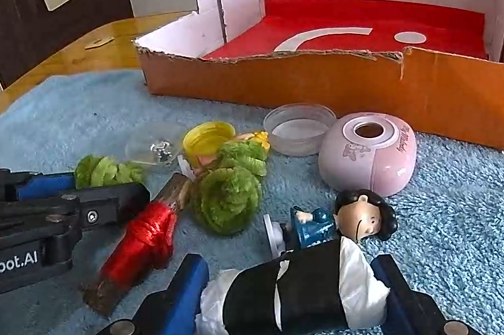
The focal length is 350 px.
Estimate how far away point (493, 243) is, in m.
0.128
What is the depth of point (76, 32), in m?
1.222
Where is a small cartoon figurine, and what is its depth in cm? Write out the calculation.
Pixel: (364, 214)
Endpoints: (267, 231), (393, 211)
Span in pixels = sqrt((393 - 267)^2 + (231 - 211)^2) = 128 px
True span ≈ 5.2 cm
Distance from the camera = focal length * true span / span in pixels = 350 * 5.2 / 128 = 14.2 cm
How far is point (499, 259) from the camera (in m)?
0.122
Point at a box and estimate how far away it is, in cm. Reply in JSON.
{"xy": [407, 26], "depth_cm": 32.9}
